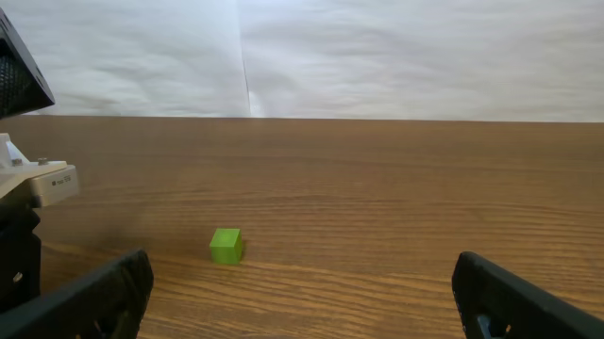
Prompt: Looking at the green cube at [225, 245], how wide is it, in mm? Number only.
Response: 33

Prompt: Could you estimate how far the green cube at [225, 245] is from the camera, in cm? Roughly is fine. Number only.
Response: 32

